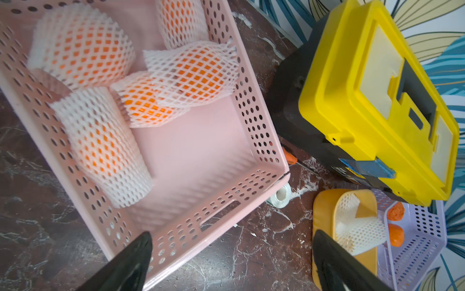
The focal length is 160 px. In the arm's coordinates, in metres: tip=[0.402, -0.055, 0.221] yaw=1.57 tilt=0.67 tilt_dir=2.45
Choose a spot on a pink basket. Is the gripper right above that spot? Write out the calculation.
Pink basket: pixel (213, 157)
Going straight down, the gripper lands at: (178, 180)
Offset right in the image ≈ 0.061 m
Offset up in the image ≈ 0.036 m
Image right, in the arm's axes = (cos(yaw), sin(yaw)) = (cos(1.57), sin(1.57)) = (0.001, 1.000)
Image up, in the arm's axes = (-sin(yaw), cos(yaw)) = (-1.000, 0.001)
Move = offset right × image right + offset up × image up = 0.061 × (0.001, 1.000) + 0.036 × (-1.000, 0.001) = (-0.036, 0.061) m
Goal = tip + move = (0.402, -0.055) + (-0.036, 0.061) = (0.366, 0.006) m
Distance to move = √((-0.036)² + 0.061²) = 0.071 m
Lined up (within 0.02 m)? 0.071 ≥ 0.02, so no
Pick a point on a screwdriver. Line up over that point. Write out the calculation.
Screwdriver: pixel (302, 165)
Going straight down, the gripper lands at: (178, 180)
Offset right in the image ≈ 0.282 m
Offset up in the image ≈ 0.012 m
Image right, in the arm's axes = (cos(yaw), sin(yaw)) = (cos(1.57), sin(1.57)) = (0.001, 1.000)
Image up, in the arm's axes = (-sin(yaw), cos(yaw)) = (-1.000, 0.001)
Move = offset right × image right + offset up × image up = 0.282 × (0.001, 1.000) + 0.012 × (-1.000, 0.001) = (-0.012, 0.282) m
Goal = tip + move = (0.402, -0.055) + (-0.012, 0.282) = (0.390, 0.227) m
Distance to move = √((-0.012)² + 0.282²) = 0.282 m
Already lined up (within 0.02 m)? 0.282 ≥ 0.02, so no
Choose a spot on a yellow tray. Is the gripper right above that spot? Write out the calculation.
Yellow tray: pixel (327, 200)
Going straight down, the gripper lands at: (178, 180)
Offset right in the image ≈ 0.315 m
Offset up in the image ≈ -0.062 m
Image right, in the arm's axes = (cos(yaw), sin(yaw)) = (cos(1.57), sin(1.57)) = (0.001, 1.000)
Image up, in the arm's axes = (-sin(yaw), cos(yaw)) = (-1.000, 0.001)
Move = offset right × image right + offset up × image up = 0.315 × (0.001, 1.000) + (-0.062) × (-1.000, 0.001) = (0.062, 0.315) m
Goal = tip + move = (0.402, -0.055) + (0.062, 0.315) = (0.464, 0.260) m
Distance to move = √(0.062² + 0.315²) = 0.321 m
Lined up (within 0.02 m)? 0.321 ≥ 0.02, so no
